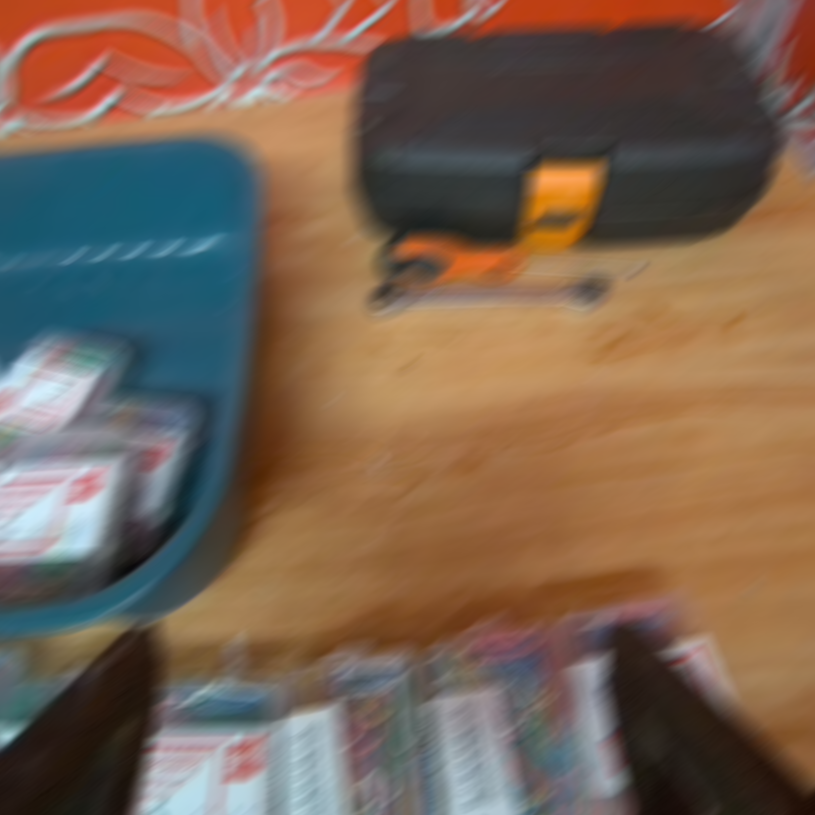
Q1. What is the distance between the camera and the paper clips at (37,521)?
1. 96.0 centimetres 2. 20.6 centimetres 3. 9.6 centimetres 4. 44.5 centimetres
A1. 2. 20.6 centimetres

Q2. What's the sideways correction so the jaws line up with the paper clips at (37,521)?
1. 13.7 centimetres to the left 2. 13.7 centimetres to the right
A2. 1. 13.7 centimetres to the left

